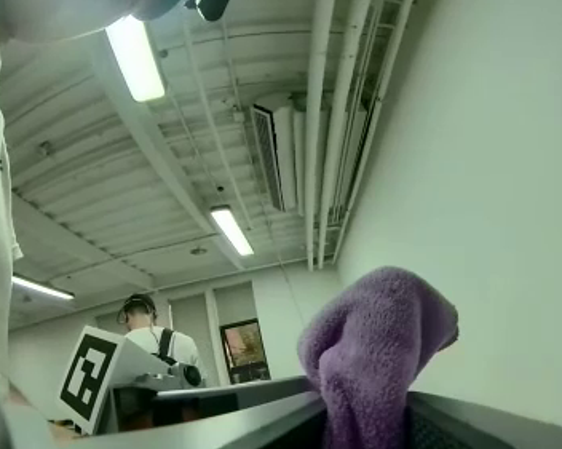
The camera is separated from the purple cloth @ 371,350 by 8cm.
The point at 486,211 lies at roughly 70cm from the camera.
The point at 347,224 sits 287cm from the camera.
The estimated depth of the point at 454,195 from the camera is 89cm.
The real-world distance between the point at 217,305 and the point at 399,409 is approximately 467cm.
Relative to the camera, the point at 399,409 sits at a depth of 6cm.
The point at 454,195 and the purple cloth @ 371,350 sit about 110cm from each other.
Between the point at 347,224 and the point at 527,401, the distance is 253cm.
